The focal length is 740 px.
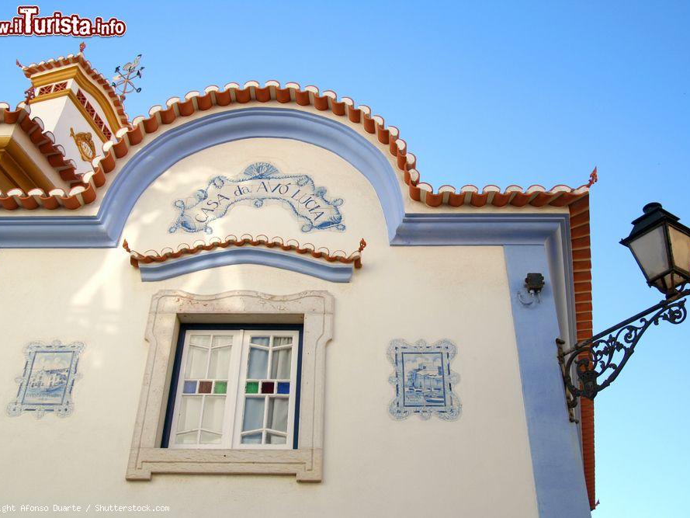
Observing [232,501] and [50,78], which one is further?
[50,78]

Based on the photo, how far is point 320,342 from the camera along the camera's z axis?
19.6 ft

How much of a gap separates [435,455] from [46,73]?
9.48m

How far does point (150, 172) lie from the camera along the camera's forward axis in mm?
7260

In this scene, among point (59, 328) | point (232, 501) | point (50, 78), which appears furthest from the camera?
point (50, 78)

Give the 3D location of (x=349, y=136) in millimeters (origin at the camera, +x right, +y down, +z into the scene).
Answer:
(46, -1192, 7160)

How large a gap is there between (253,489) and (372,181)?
3.15m

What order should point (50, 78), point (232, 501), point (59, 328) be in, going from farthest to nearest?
point (50, 78) > point (59, 328) > point (232, 501)

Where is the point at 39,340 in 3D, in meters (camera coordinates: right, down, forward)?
(-2.54, 0.68, 6.16)

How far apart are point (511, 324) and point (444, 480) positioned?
1473 millimetres

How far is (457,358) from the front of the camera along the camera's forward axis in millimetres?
5860

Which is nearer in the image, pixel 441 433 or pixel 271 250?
pixel 441 433

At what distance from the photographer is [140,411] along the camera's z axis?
566cm

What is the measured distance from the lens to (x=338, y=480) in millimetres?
5290

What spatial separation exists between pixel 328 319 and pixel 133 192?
2.44 m

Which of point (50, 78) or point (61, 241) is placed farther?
point (50, 78)

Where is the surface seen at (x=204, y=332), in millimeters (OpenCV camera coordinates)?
(-1193, 620, 6274)

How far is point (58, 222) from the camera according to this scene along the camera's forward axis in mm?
6746

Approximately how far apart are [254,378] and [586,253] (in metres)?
3.28

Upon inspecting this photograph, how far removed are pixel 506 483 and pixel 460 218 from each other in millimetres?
2357

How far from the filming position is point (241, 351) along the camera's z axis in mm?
6086

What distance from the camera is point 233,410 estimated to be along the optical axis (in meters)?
5.73

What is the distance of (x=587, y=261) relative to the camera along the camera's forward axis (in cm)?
691
